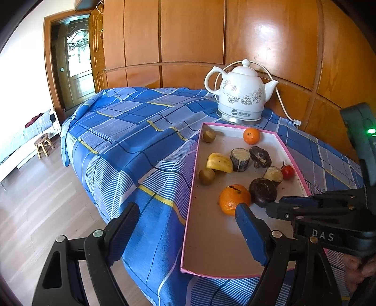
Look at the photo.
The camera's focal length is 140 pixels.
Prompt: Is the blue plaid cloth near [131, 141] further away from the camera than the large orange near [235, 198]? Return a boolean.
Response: True

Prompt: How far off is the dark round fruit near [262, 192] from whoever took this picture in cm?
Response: 17.5 cm, roughly.

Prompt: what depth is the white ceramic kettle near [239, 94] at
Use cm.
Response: 34.4 cm, roughly.

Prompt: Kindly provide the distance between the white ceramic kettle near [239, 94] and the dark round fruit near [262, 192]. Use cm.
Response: Close to 28.7 cm.

